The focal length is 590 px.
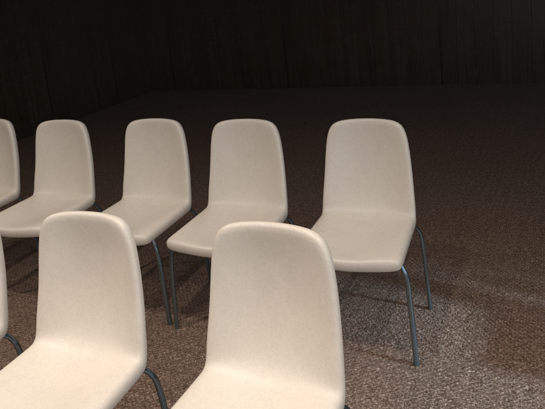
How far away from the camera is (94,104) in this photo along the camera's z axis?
810 cm

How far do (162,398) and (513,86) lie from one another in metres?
6.19

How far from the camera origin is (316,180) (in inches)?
182

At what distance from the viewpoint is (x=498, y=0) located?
22.2ft

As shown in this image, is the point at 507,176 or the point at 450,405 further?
the point at 507,176

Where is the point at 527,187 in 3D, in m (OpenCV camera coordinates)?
(1.73, -0.11, 4.05)

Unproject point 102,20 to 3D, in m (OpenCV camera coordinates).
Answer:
(-2.40, -2.57, 8.06)

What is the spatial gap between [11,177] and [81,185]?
0.56 m

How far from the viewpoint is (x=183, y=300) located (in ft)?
10.4

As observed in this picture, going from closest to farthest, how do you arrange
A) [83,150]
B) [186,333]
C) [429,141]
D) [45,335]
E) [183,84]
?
[45,335], [186,333], [83,150], [429,141], [183,84]

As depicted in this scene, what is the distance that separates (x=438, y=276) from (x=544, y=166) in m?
1.83

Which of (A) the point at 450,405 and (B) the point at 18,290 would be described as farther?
(B) the point at 18,290

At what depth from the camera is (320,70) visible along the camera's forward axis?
8.01 metres

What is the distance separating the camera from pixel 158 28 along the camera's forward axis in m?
8.78

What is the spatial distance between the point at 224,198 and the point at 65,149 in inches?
42.6

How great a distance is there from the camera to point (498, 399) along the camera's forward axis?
2.30 m

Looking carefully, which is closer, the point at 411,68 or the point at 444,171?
the point at 444,171

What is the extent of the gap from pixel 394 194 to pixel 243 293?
114 cm

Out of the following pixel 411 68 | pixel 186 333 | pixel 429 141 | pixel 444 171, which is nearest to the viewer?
pixel 186 333

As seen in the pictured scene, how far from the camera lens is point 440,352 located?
8.44 feet

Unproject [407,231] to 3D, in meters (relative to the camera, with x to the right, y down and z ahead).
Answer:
(0.57, 0.11, 2.55)

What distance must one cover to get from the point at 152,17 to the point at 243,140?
6.52 m

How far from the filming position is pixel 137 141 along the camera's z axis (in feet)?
10.6
